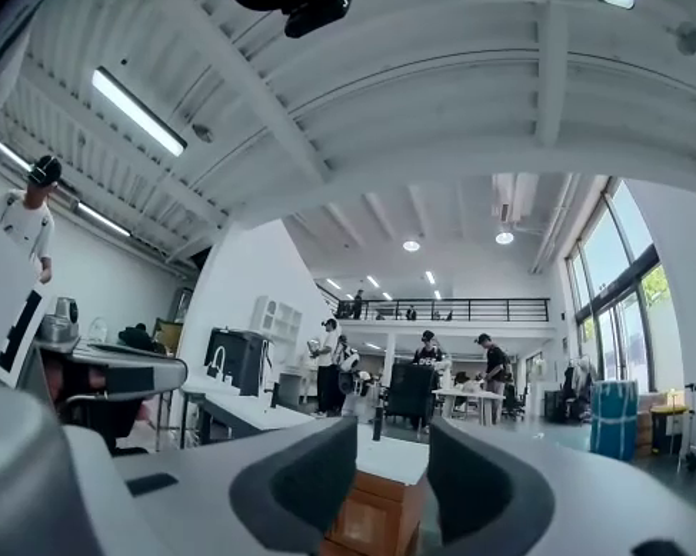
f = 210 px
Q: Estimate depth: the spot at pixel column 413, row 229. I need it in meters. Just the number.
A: 7.4
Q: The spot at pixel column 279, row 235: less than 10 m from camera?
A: yes
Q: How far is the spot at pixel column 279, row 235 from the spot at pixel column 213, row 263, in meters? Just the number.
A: 2.0
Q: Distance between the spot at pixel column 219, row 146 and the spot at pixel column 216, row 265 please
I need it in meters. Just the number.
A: 1.4
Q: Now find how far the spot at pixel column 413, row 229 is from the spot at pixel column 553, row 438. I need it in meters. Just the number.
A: 7.1
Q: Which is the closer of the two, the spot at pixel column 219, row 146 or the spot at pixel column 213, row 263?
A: spot at pixel column 219, row 146
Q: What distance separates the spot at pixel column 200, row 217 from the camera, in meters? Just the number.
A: 3.4
